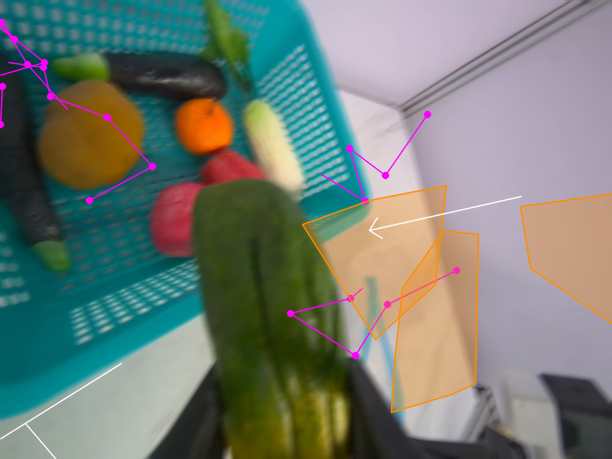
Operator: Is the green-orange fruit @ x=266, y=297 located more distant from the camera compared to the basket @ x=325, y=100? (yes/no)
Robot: No.
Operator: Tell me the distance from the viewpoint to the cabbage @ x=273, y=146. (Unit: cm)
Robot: ~31.2 centimetres.
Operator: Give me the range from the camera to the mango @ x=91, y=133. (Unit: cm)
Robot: ~18.0 centimetres.
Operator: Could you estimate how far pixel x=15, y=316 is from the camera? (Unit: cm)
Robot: ~14.9 centimetres.
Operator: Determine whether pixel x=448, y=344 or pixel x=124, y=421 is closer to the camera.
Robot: Pixel x=124, y=421.
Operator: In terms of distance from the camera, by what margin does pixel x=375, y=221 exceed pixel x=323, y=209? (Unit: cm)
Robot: ~18.4 centimetres.
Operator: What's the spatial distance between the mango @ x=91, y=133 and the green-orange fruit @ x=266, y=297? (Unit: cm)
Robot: ~20.0 centimetres.
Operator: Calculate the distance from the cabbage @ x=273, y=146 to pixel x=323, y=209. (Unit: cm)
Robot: ~9.6 centimetres.
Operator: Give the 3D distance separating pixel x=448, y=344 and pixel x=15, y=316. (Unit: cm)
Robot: ~71.5 centimetres.
